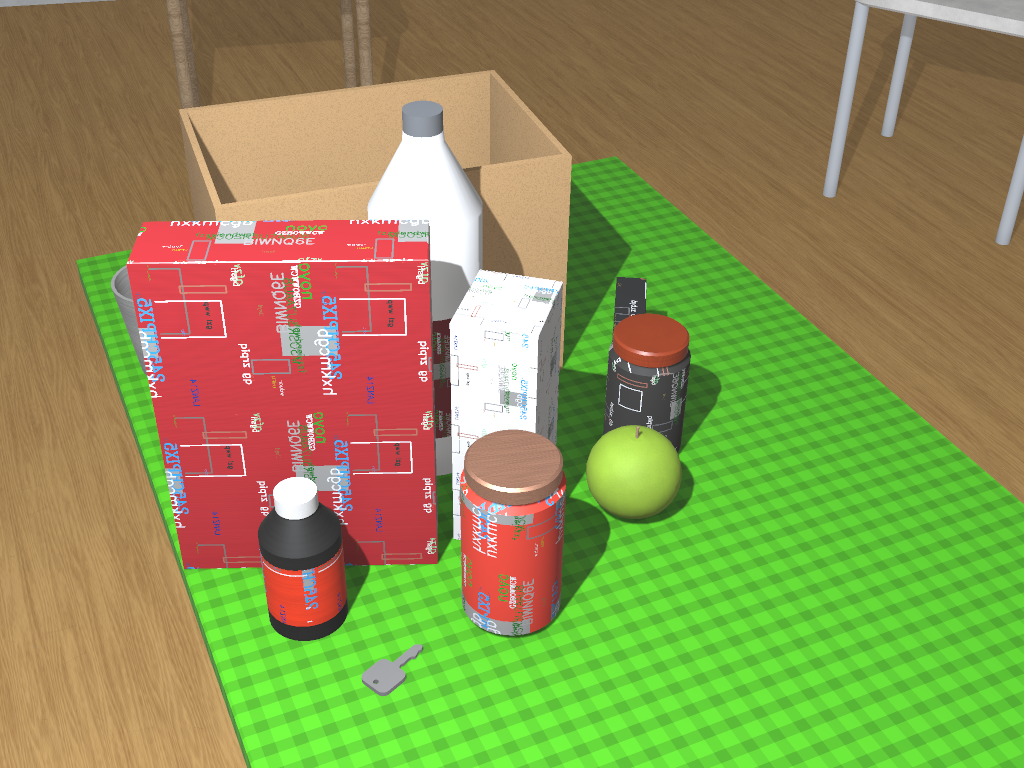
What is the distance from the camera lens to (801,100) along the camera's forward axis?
3240 millimetres

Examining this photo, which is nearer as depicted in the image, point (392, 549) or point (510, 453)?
point (510, 453)

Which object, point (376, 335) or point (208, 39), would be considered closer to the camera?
point (376, 335)

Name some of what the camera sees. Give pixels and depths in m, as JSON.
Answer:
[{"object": "bottle", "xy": [303, 563], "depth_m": 0.878}, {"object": "box", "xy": [292, 379], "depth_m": 0.880}]

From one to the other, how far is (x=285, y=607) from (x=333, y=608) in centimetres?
3.5

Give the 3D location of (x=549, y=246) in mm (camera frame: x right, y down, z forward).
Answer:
(33, -121, 1121)

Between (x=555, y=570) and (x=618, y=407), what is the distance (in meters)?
0.199

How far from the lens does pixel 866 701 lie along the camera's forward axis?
883 millimetres

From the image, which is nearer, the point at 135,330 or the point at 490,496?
the point at 490,496

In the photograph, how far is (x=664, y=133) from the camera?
306.8 centimetres

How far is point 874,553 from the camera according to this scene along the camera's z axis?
3.296 feet

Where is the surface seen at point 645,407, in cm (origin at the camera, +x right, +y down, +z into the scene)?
(11.0, 1.9, 104.6)

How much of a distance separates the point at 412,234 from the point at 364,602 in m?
0.285

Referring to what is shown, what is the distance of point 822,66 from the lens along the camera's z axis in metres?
3.428

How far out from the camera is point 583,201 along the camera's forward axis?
1.482 meters

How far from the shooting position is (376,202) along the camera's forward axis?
3.138 feet

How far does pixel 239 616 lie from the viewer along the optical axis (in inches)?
37.03

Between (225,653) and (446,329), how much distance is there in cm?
29.3
